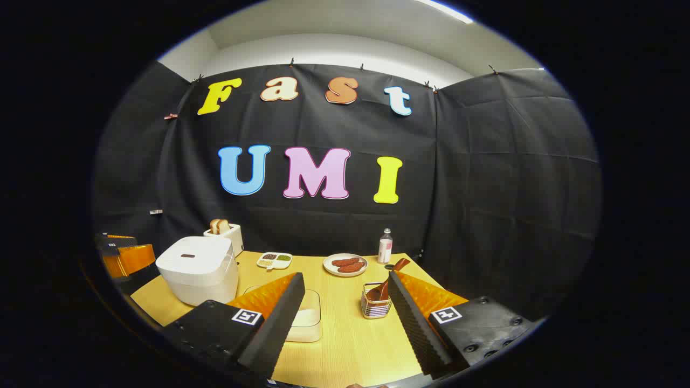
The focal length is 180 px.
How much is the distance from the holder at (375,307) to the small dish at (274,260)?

About 54.5 centimetres, straight-line.

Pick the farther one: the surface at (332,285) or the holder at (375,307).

The surface at (332,285) sits farther back.

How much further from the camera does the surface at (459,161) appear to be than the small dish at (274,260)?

by 19.4 centimetres

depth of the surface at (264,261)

I'd say 68.9 centimetres.

